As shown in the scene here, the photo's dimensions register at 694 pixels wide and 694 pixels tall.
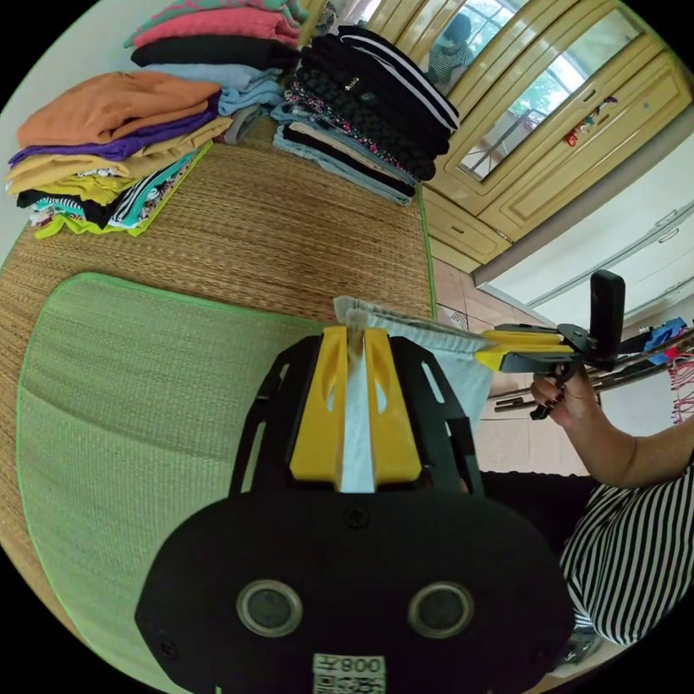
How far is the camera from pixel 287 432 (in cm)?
7.3

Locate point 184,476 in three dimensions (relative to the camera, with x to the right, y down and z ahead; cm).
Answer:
(-15.9, 12.6, 18.1)

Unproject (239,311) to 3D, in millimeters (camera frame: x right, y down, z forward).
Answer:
(-119, -38, 247)

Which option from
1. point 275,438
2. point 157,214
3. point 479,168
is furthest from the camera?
point 479,168

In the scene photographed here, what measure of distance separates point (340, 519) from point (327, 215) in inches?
14.72

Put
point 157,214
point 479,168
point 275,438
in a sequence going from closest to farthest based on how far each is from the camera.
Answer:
point 275,438 < point 157,214 < point 479,168

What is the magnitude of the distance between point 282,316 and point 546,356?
271mm

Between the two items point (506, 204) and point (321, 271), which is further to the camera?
point (506, 204)

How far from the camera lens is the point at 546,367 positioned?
0.17 m

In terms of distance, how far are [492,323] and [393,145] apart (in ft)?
3.56

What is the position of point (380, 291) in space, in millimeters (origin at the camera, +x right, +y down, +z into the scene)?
(46, -77, 323)

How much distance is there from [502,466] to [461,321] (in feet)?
2.34

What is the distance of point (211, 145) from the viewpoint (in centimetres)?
28.6

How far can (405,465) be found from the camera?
0.06 metres

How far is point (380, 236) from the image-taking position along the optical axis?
356 mm

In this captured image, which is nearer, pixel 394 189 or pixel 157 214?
pixel 157 214

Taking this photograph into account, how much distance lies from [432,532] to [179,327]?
27.1 centimetres

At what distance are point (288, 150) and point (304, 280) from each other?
0.29 m

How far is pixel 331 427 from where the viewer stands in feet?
0.25

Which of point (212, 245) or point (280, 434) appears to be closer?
point (280, 434)

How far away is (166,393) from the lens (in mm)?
197

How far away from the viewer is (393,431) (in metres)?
0.07

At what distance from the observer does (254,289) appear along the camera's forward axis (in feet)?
0.86
